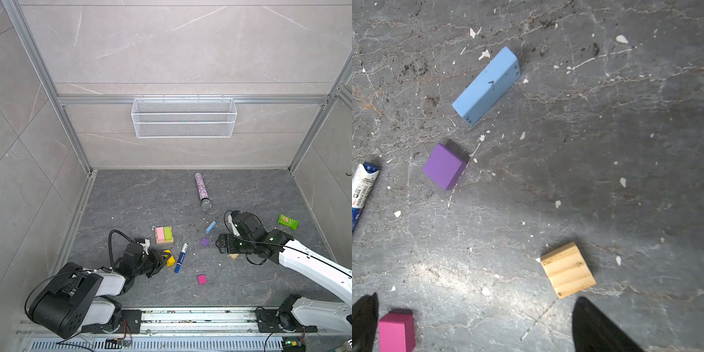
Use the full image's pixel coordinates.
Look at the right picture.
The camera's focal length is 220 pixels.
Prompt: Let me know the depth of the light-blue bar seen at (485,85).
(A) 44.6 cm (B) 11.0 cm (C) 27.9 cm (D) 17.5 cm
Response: D

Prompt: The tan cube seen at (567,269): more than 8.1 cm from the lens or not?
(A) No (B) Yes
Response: B

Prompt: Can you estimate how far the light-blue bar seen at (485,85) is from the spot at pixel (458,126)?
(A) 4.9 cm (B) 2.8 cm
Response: A

